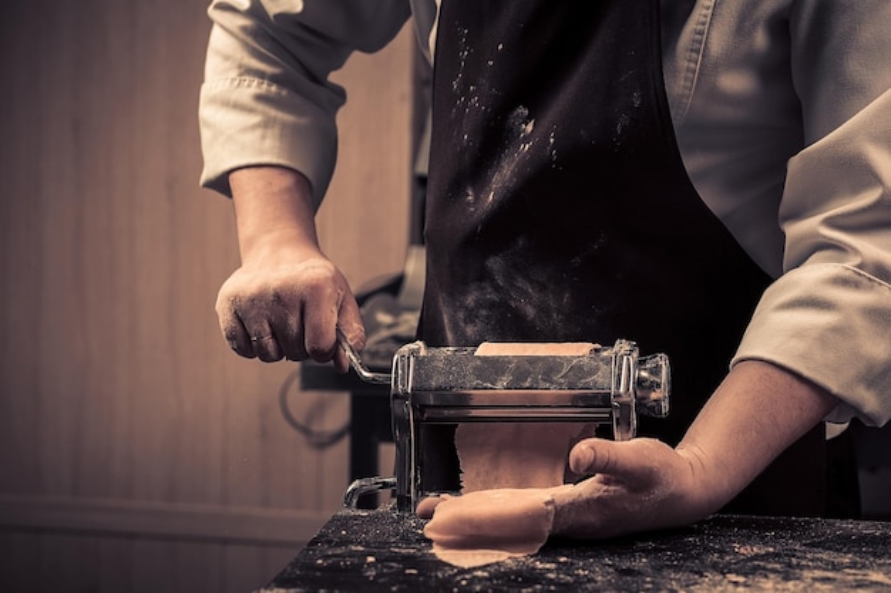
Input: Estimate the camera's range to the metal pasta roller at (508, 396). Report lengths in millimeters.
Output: It's roughly 1279 mm from the lens.
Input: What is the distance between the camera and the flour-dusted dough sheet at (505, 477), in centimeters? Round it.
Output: 133 cm.
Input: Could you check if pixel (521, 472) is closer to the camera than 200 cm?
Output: Yes
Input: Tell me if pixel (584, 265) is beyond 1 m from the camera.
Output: Yes
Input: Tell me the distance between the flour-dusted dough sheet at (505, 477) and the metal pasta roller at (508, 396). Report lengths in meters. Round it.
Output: Looks like 0.08 m.
